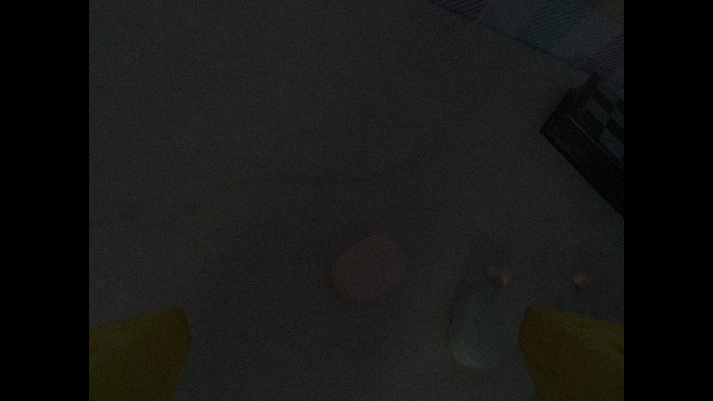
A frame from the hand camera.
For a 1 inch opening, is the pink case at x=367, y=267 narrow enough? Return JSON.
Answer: {"result": false}
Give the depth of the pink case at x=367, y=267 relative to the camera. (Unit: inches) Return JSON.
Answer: {"result_in": 9.4}
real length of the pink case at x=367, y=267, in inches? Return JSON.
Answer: {"result_in": 2.4}
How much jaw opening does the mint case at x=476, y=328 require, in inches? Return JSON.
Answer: {"result_in": 1.8}
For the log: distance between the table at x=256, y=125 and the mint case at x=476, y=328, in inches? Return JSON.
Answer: {"result_in": 9.6}
